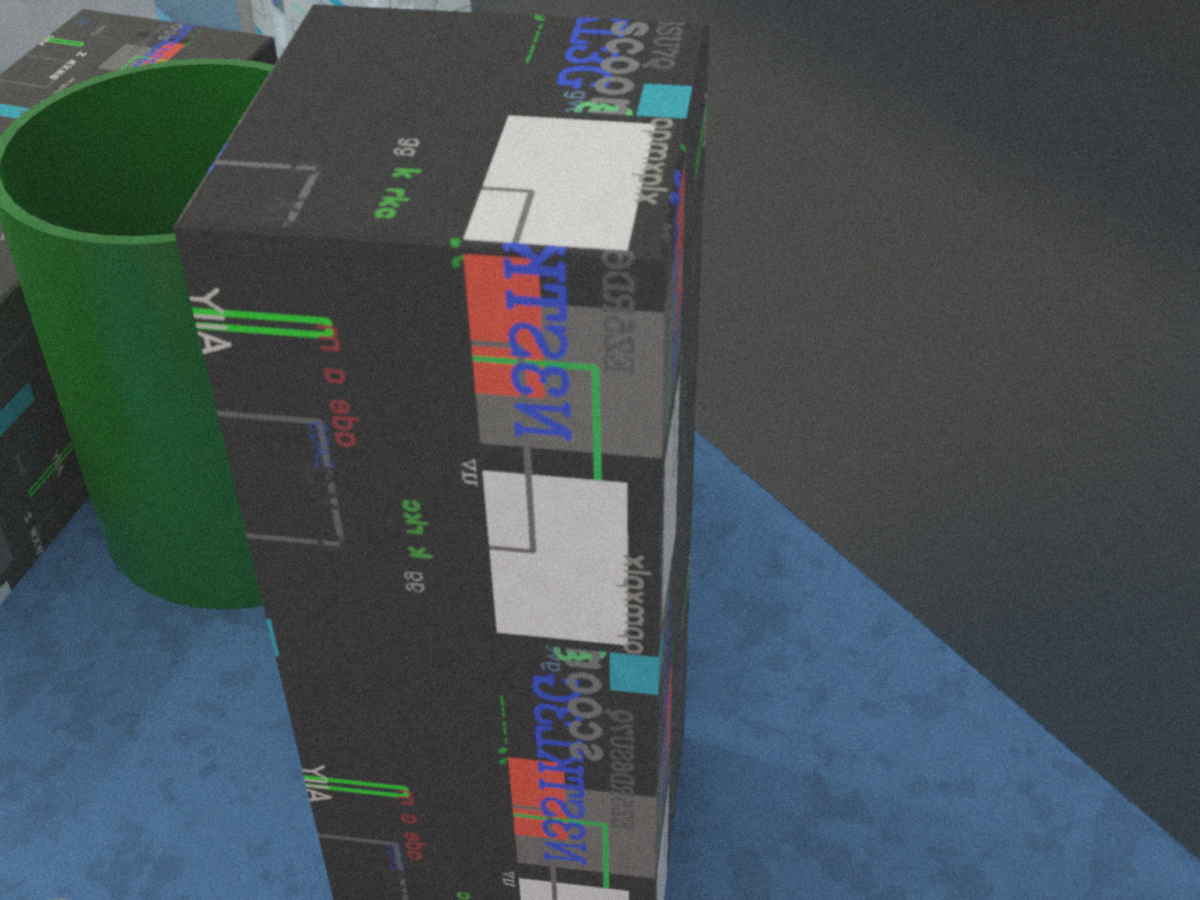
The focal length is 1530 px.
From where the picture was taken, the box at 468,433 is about 0.222 metres away.
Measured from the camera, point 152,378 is 0.349 metres away.
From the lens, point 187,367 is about 0.347 metres away.
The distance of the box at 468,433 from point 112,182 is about 0.214 metres.
